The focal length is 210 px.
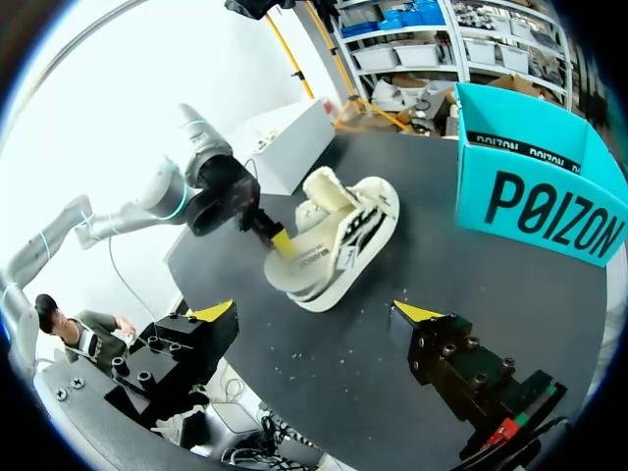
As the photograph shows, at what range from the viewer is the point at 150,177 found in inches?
10.04

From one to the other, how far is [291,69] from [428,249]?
2.300 meters

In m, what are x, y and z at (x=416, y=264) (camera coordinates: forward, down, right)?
(0.285, 0.046, 0.152)

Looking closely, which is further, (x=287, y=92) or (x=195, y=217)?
(x=287, y=92)

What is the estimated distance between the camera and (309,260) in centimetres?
27.3

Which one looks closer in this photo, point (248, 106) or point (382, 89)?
point (248, 106)

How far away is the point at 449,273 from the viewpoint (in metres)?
0.252

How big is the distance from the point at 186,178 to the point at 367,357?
37.1 cm

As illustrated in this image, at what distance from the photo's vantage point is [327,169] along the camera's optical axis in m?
0.269

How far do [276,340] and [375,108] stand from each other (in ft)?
7.326

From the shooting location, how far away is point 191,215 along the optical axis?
0.771ft

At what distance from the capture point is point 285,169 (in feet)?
1.601

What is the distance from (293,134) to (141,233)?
57.29 inches

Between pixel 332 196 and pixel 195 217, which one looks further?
pixel 332 196

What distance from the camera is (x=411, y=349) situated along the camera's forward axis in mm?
74

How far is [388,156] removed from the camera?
0.459 meters

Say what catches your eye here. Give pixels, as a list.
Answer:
- shoe [338,235]
- shoebox [535,191]

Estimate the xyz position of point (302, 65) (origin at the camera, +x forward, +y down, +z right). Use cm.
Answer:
(177.0, -189.9, -14.5)
